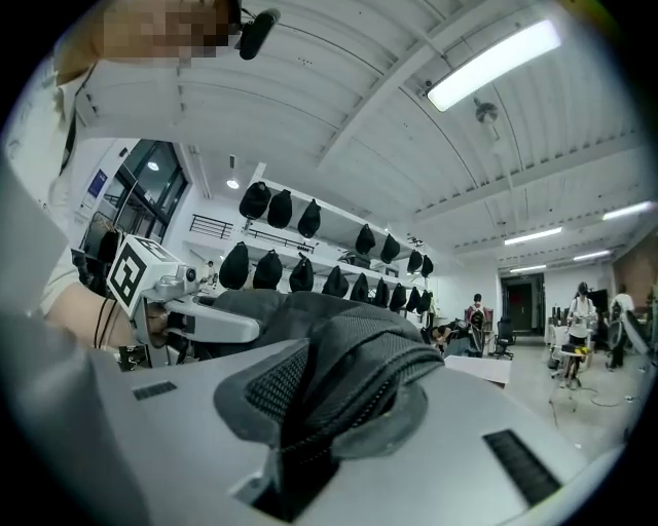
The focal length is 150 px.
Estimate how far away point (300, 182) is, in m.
2.30
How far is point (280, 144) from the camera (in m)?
1.61
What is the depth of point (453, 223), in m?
2.55
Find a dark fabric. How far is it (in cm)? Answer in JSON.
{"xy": [280, 213], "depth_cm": 90.9}
